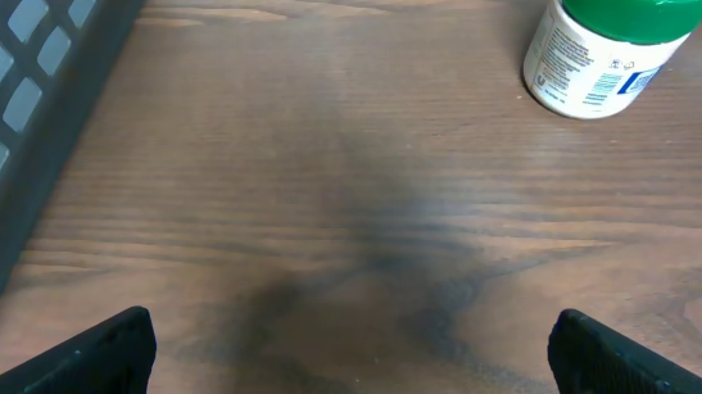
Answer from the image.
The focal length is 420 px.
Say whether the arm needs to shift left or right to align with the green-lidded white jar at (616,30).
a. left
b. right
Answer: b
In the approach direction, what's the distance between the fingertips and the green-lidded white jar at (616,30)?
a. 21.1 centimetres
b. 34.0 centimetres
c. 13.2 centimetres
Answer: c
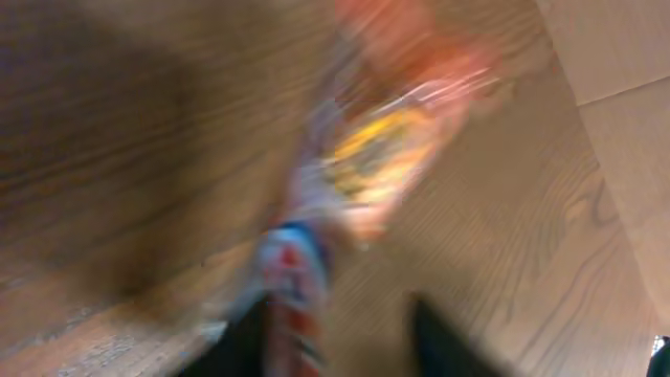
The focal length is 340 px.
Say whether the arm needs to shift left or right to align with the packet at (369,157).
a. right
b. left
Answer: a
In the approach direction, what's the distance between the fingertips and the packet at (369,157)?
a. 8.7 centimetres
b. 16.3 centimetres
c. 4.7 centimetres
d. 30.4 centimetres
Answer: b
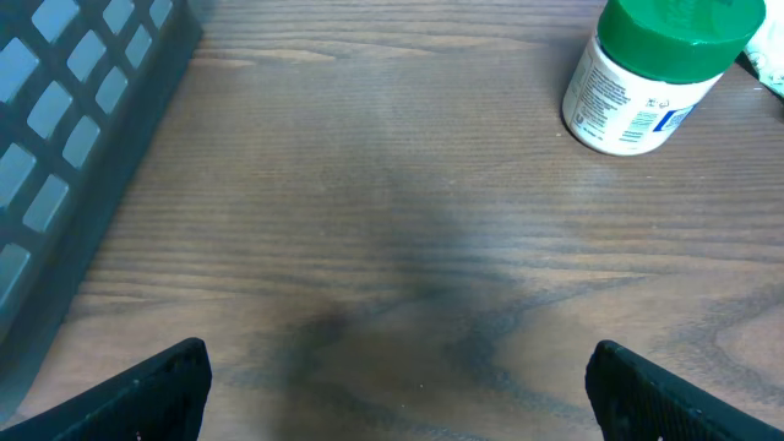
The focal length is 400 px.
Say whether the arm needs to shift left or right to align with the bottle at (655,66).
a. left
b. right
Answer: b
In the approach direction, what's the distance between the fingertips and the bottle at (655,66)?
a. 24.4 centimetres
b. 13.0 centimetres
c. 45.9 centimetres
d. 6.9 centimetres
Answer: b
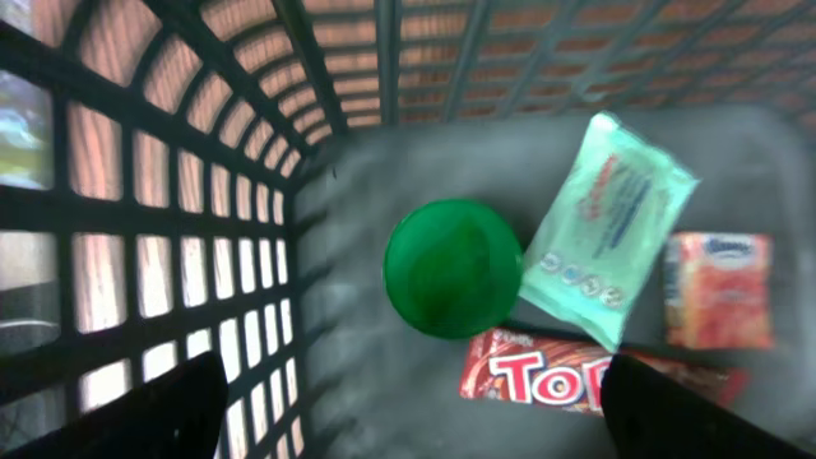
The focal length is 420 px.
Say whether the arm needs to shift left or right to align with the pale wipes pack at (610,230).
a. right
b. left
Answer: a
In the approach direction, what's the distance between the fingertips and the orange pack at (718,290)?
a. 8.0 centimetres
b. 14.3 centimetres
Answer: b
